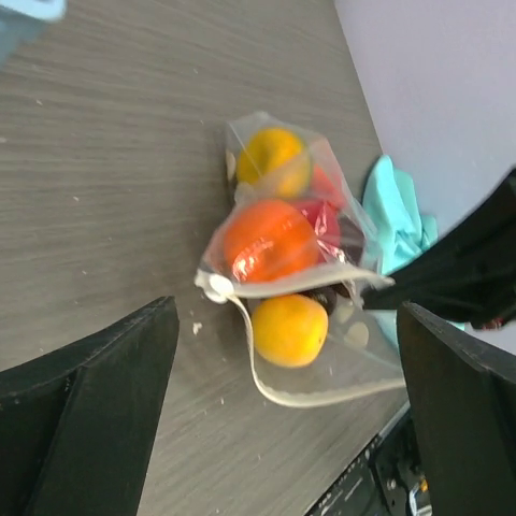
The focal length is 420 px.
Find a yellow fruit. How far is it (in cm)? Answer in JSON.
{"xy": [288, 323], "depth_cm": 32.3}
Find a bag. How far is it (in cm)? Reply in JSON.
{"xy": [296, 235], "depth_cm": 31.5}
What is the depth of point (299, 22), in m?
0.642
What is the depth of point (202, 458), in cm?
31.2
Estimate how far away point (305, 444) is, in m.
0.402
